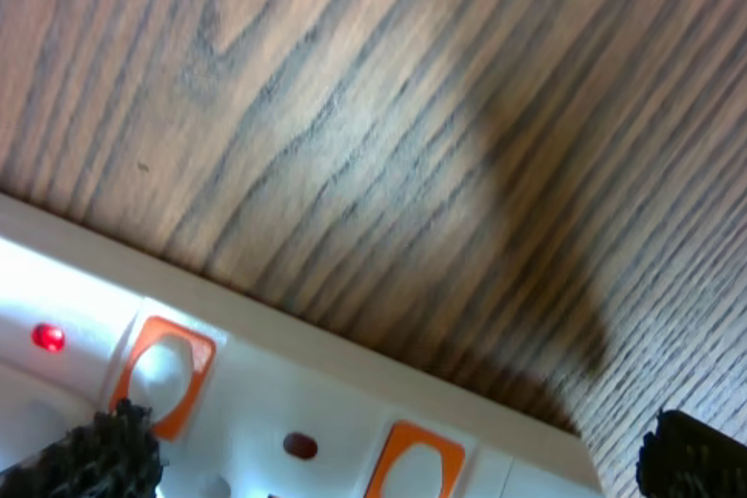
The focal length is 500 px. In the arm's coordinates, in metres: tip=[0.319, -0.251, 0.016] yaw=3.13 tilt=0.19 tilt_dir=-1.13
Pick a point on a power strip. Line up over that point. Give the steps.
Power strip: at (321, 438)
Going straight down, the gripper lands at: (412, 418)
Gap right in the picture ≈ -0.018 m
Gap up in the picture ≈ -0.003 m
Picture right, in the arm's axes = (cos(yaw), sin(yaw)) = (cos(3.13), sin(3.13)) = (-1.000, 0.012)
Picture up, in the arm's axes = (-sin(yaw), cos(yaw)) = (-0.012, -1.000)
Move = gap right × picture right + gap up × picture up = -0.018 × (-1.000, 0.012) + (-0.003) × (-0.012, -1.000) = (0.018, 0.003) m
New position = tip + move = (0.319, -0.251) + (0.018, 0.003) = (0.337, -0.248) m
Distance to move = √(0.018² + 0.003²) = 0.018 m
Already lined up (within 0.02 m)? 0.018 < 0.02, so yes
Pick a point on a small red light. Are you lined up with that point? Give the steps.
Small red light: at (48, 335)
Going straight down, the gripper lands at: (412, 418)
Gap right in the picture ≈ -0.072 m
Gap up in the picture ≈ 0.016 m
Picture right, in the arm's axes = (cos(yaw), sin(yaw)) = (cos(3.13), sin(3.13)) = (-1.000, 0.012)
Picture up, in the arm's axes = (-sin(yaw), cos(yaw)) = (-0.012, -1.000)
Move = gap right × picture right + gap up × picture up = -0.072 × (-1.000, 0.012) + 0.016 × (-0.012, -1.000) = (0.072, -0.017) m
New position = tip + move = (0.319, -0.251) + (0.072, -0.017) = (0.391, -0.268) m
Distance to move = √(0.072² + (-0.017)²) = 0.074 m
Lined up (within 0.02 m)? 0.074 ≥ 0.02, so no
